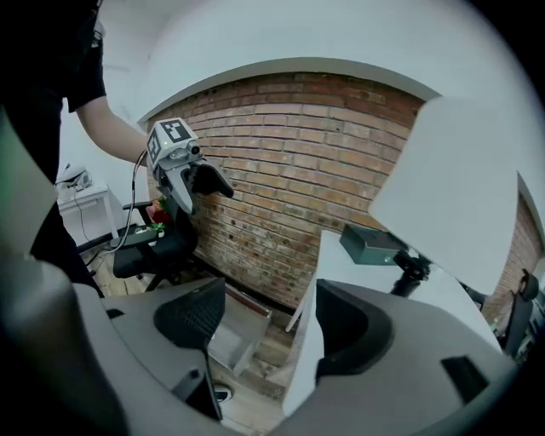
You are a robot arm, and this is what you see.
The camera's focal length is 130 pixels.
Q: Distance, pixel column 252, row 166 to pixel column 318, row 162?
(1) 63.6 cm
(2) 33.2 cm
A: 2
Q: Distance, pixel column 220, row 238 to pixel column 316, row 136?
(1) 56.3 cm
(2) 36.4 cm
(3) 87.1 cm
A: 3
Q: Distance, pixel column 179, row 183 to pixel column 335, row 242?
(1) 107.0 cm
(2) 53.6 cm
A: 2
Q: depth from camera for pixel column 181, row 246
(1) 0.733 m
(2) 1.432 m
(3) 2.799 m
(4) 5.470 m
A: 1
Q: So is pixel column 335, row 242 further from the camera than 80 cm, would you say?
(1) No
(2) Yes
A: 1
